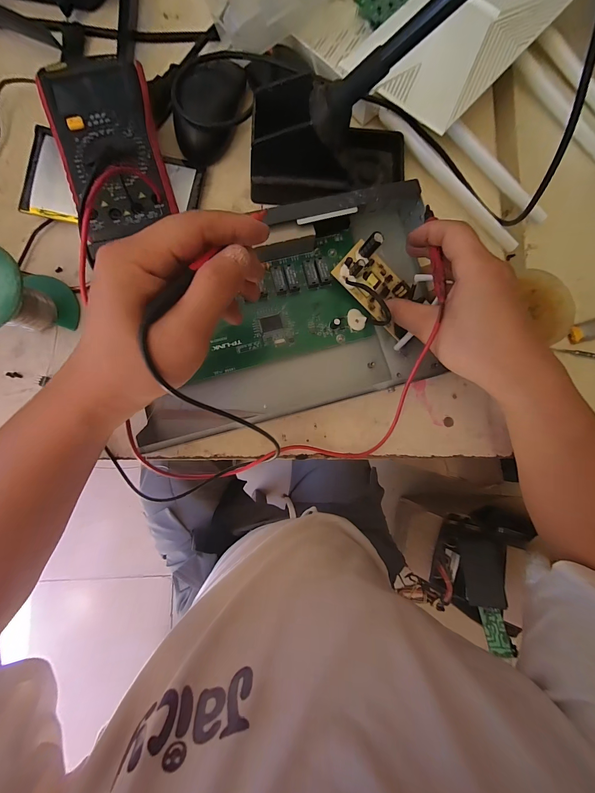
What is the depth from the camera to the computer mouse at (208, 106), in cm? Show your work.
Edges: (222, 59), (195, 167)
Physical span parallel to the image plane ≈ 10.8 cm
Span in the image = √((222 - 195)² + (167 - 59)²) = 111 px
Focal length ≈ 300 px
Depth = focal length · physical span / span in the image = 300 · 10.8 / 111 = 29.2 cm
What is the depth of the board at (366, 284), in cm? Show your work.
Edges: (339, 261), (404, 335)
Physical span parallel to the image plane ≈ 9.1 cm
Span in the image = √((404 - 339)² + (335 - 261)²) = 98 px
Depth = focal length · physical span / span in the image = 300 · 9.1 / 98 = 27.9 cm
